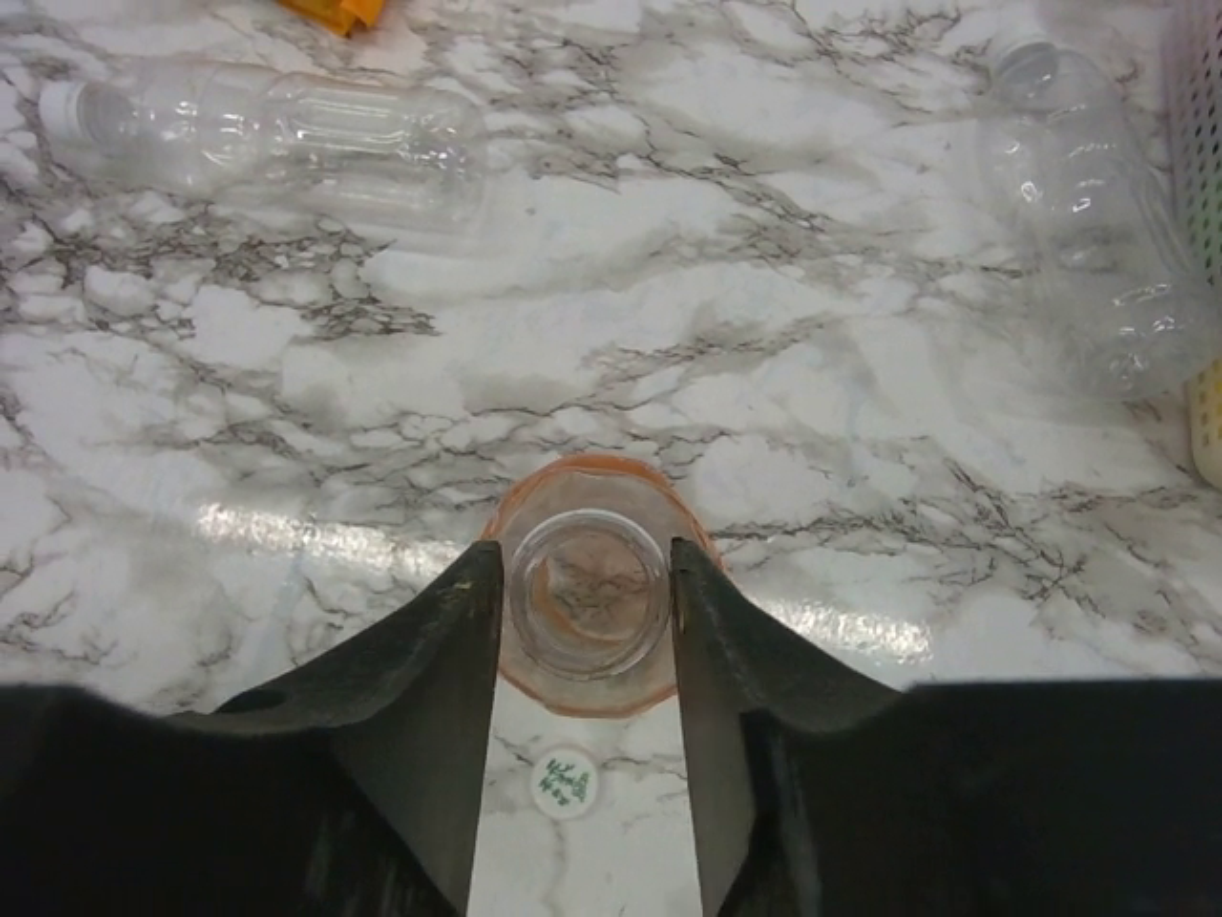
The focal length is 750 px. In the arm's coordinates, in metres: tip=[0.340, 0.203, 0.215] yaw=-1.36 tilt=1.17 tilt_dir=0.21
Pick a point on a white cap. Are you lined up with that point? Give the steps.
White cap: pixel (562, 774)
Going straight down, the gripper lands at: (588, 573)
Gap right in the picture ≈ -0.018 m
Gap up in the picture ≈ -0.060 m
Picture right, in the arm's axes = (cos(yaw), sin(yaw)) = (cos(-1.36), sin(-1.36)) = (0.209, -0.978)
Picture up, in the arm's axes = (-sin(yaw), cos(yaw)) = (0.978, 0.209)
Move = gap right * picture right + gap up * picture up = -0.018 * (0.209, -0.978) + (-0.060) * (0.978, 0.209) = (-0.062, 0.005) m
Goal = tip + move = (0.340, 0.203) + (-0.062, 0.005) = (0.278, 0.208) m
Length of the move = sqrt((-0.062)^2 + 0.005^2) = 0.062 m
Lined up (within 0.02 m)? 0.062 >= 0.02, so no
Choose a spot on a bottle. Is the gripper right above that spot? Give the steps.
Bottle: pixel (193, 128)
Going straight down, the gripper lands at: (588, 573)
Gap right in the picture ≈ -0.212 m
Gap up in the picture ≈ 0.259 m
Picture right, in the arm's axes = (cos(yaw), sin(yaw)) = (cos(-1.36), sin(-1.36)) = (0.209, -0.978)
Picture up, in the arm's axes = (-sin(yaw), cos(yaw)) = (0.978, 0.209)
Move = gap right * picture right + gap up * picture up = -0.212 * (0.209, -0.978) + 0.259 * (0.978, 0.209) = (0.209, 0.261) m
Goal = tip + move = (0.340, 0.203) + (0.209, 0.261) = (0.549, 0.464) m
Length of the move = sqrt(0.209^2 + 0.261^2) = 0.334 m
Lined up (within 0.02 m)? 0.334 >= 0.02, so no
